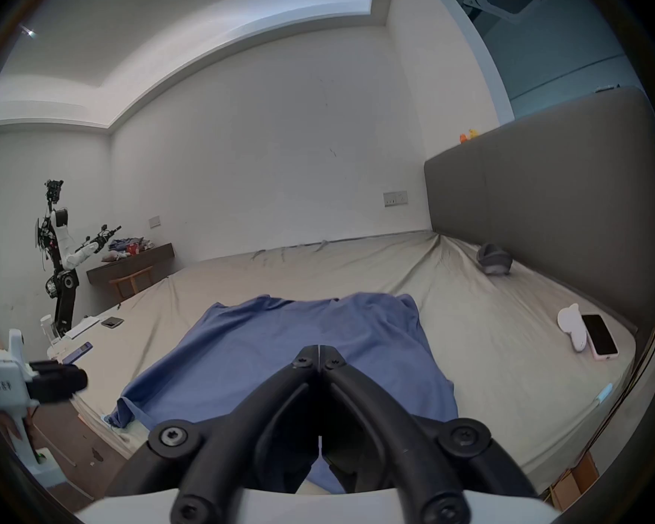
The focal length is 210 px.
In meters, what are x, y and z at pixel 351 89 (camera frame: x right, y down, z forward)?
(0.188, -1.270, 1.215)

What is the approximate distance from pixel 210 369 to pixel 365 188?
55.02 inches

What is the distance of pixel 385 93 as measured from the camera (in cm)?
120.0

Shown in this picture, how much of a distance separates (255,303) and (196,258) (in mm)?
1455

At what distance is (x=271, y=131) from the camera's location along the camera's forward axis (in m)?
1.351

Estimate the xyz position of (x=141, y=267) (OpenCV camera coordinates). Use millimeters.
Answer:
(-1507, 56, 1284)

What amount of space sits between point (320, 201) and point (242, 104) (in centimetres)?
105.0

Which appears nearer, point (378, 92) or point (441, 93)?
point (441, 93)

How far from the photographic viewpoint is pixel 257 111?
1.308 m

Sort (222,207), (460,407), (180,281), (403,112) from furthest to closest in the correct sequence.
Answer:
(222,207), (403,112), (180,281), (460,407)

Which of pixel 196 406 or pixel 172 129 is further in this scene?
pixel 172 129

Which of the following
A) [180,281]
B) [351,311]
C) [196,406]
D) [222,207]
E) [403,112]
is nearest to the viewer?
[196,406]

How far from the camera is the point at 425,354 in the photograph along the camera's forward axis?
0.314 m

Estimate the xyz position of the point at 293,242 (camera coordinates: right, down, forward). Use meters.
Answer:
(-0.253, -0.148, 1.570)

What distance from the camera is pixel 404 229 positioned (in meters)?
1.483

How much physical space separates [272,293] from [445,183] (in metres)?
1.096

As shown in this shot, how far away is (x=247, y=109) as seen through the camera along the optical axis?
4.277 ft

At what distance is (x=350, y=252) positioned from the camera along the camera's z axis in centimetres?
113.8

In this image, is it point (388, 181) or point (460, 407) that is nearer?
point (460, 407)

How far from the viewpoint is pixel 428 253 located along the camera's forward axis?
0.892 meters

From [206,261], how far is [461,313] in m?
1.785

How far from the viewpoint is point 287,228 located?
1545 mm

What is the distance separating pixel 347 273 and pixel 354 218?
29.83 inches
